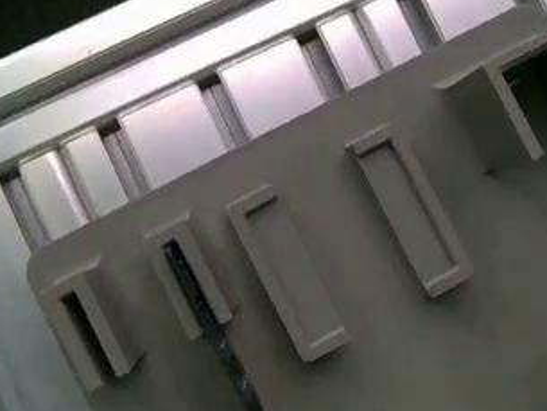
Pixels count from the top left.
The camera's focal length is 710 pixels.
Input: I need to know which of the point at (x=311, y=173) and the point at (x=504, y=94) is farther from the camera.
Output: point at (x=311, y=173)
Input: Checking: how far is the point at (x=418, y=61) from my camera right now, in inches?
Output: 9.9
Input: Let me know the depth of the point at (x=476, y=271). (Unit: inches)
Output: 9.9
